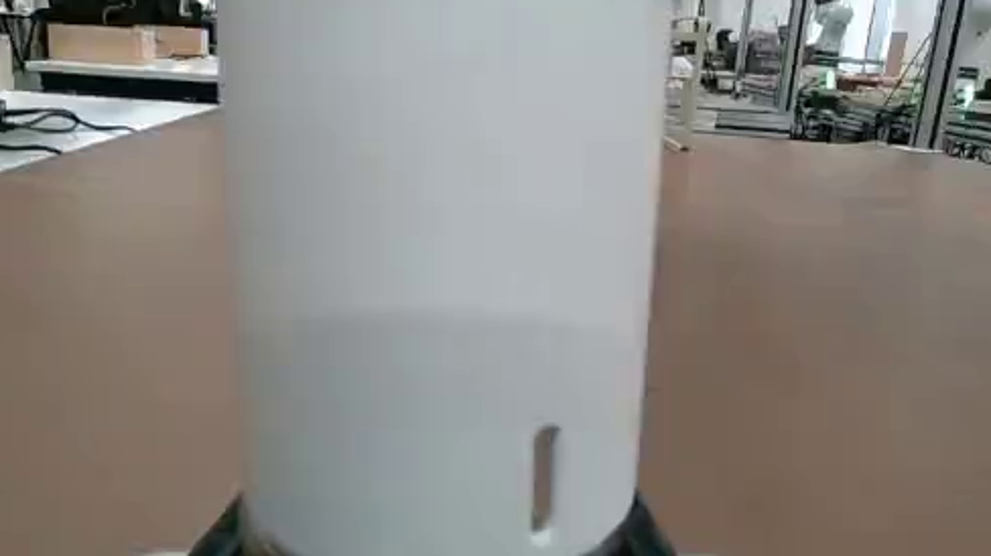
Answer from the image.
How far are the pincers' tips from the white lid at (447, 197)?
Around 9cm.
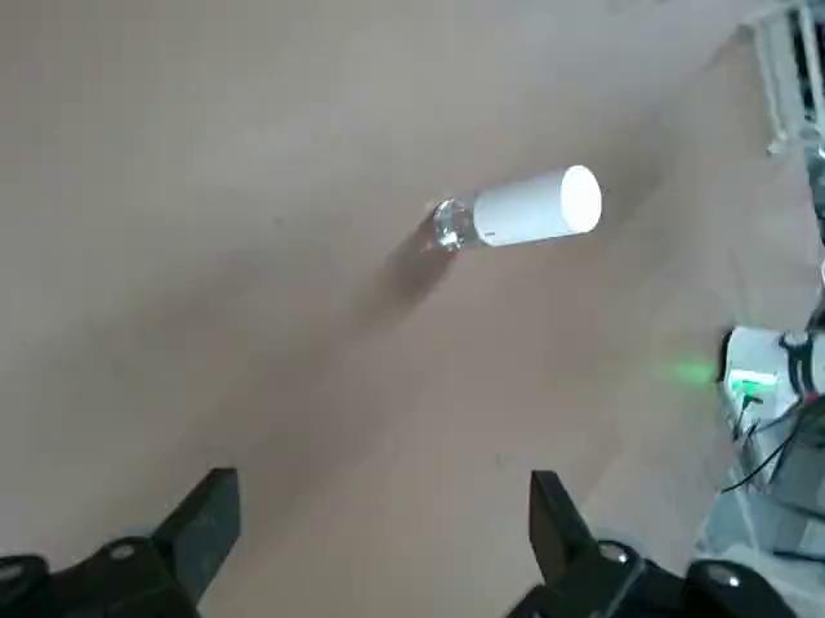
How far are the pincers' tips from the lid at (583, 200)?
Around 36cm.
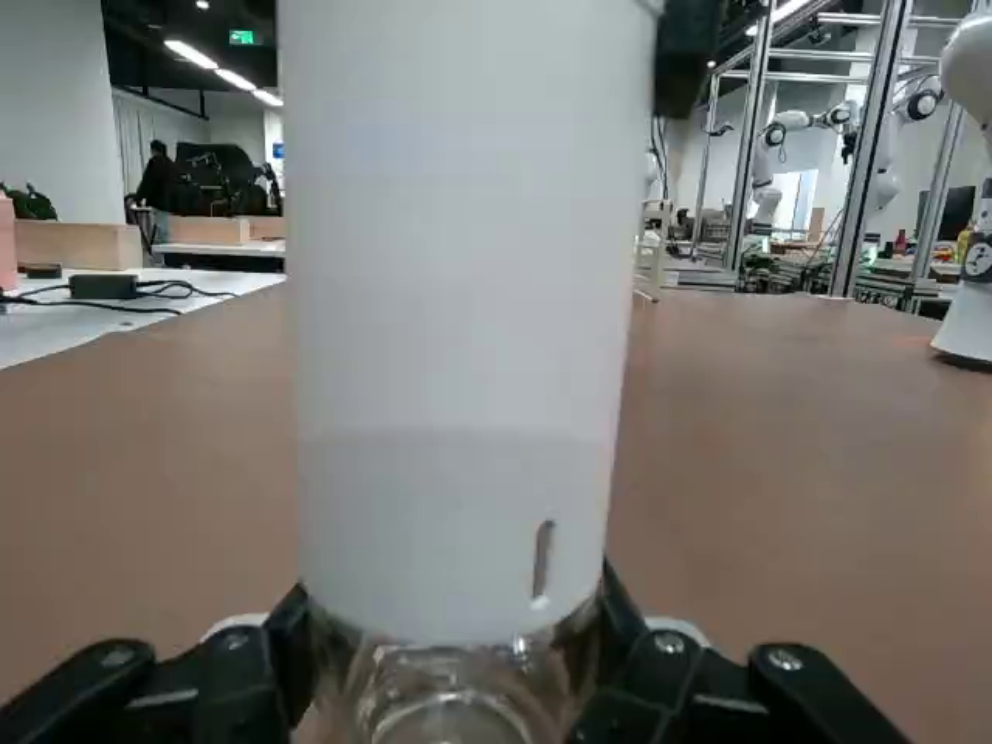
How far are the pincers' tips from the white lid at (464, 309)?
Around 9cm.
